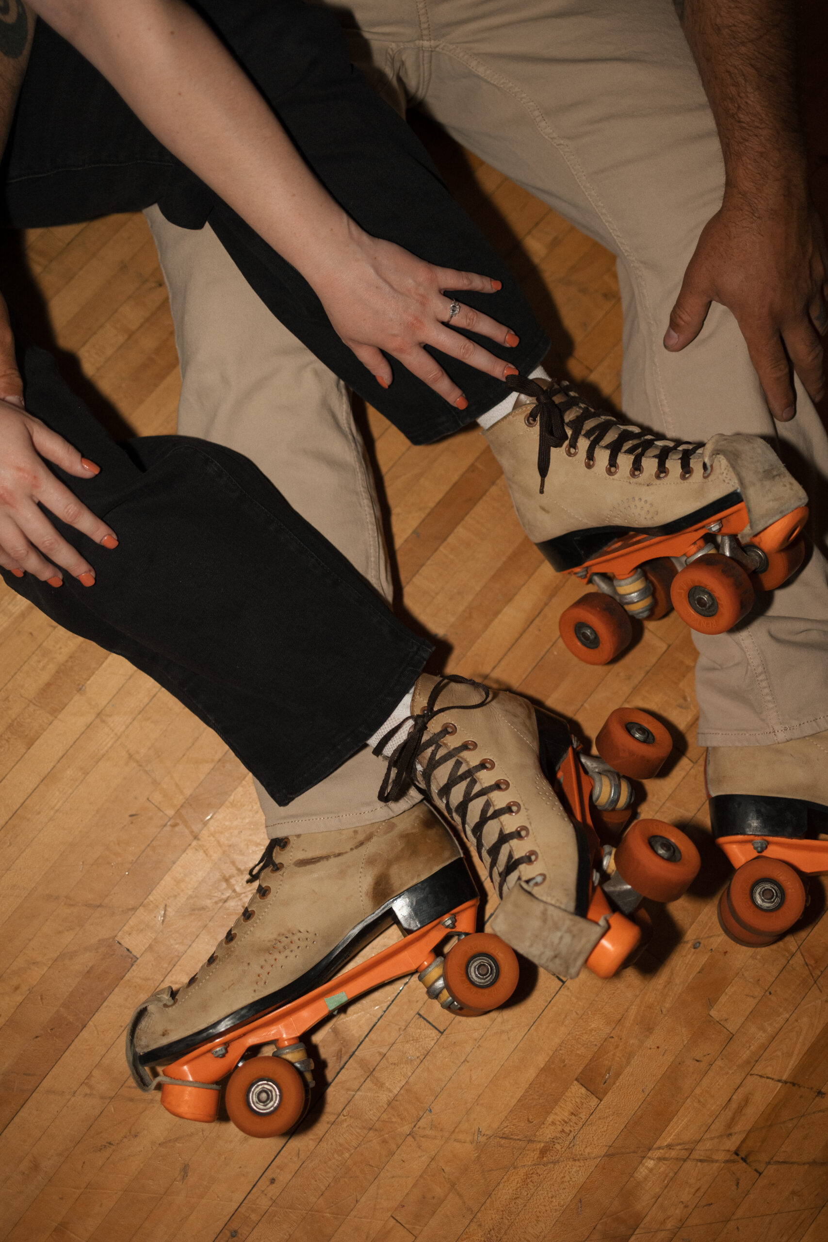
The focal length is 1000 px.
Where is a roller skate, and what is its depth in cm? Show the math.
Pixel: (313, 966)
Opposite edges: (145, 1089), (462, 858)
Size in the image = √((462 − 145)² + (1089 − 858)²) = 392 px
Real size ≈ 28.2 cm
Depth = focal length × real size ÷ size in the image = 1000 × 28.2 ÷ 392 = 71.9 cm
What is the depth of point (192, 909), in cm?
81.8
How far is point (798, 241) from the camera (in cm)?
69.3
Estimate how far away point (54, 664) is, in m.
0.851
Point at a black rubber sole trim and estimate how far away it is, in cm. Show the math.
Pixel: (339, 955)
Opposite edges: (140, 1065), (471, 876)
Size in the image = √((471 − 140)² + (1065 − 876)²) = 381 px
Real size ≈ 27.3 cm
Depth = focal length × real size ÷ size in the image = 1000 × 27.3 ÷ 381 = 71.7 cm
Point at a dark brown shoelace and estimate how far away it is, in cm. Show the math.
Pixel: (458, 776)
Opposite edges: (414, 717), (505, 881)
Size in the image = √((505 − 414)² + (881 − 717)²) = 188 px
Real size ≈ 13.2 cm
Depth = focal length × real size ÷ size in the image = 1000 × 13.2 ÷ 188 = 70.2 cm
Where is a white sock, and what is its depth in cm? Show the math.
Pixel: (507, 402)
Opposite edges: (480, 426), (544, 370)
Size in the image = √((544 − 480)² + (426 − 370)²) = 85 px
Real size ≈ 6.2 cm
Depth = focal length × real size ÷ size in the image = 1000 × 6.2 ÷ 85 = 72.9 cm
